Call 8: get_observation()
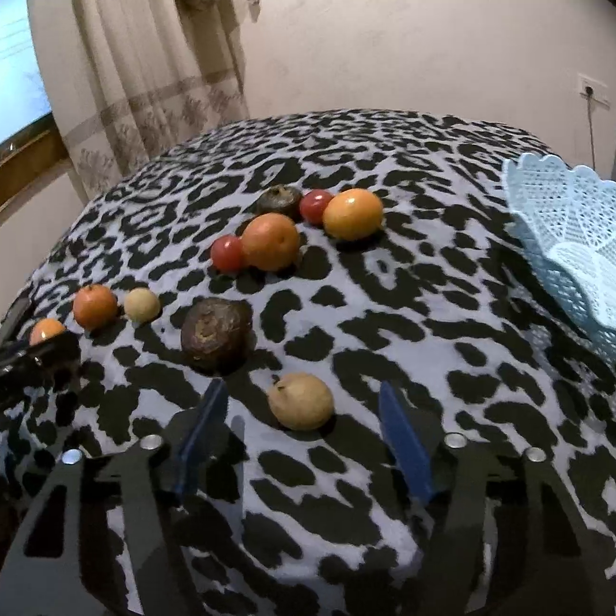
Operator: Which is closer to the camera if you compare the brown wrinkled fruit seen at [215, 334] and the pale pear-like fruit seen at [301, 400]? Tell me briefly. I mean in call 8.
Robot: Should be the pale pear-like fruit.
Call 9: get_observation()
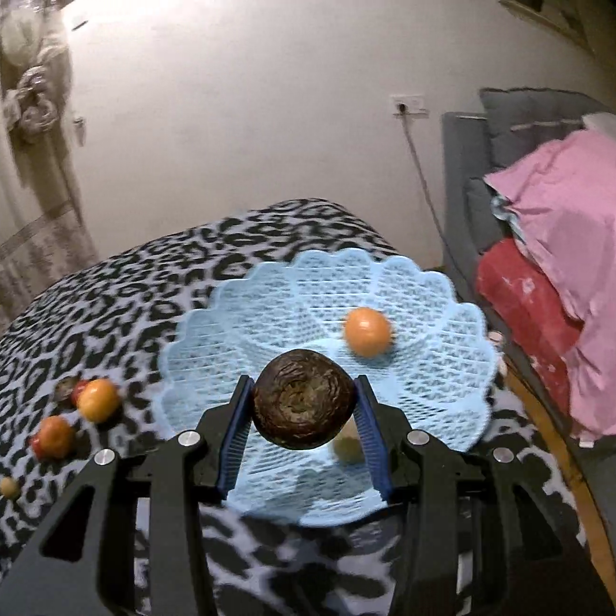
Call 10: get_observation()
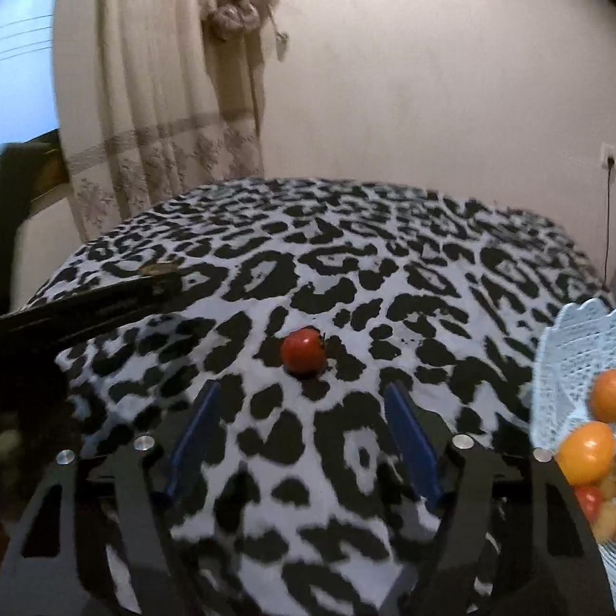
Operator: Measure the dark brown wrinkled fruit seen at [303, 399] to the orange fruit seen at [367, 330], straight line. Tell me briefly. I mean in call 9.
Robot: 11.8 cm
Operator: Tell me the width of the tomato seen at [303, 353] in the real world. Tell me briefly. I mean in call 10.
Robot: Maybe 2.9 cm.
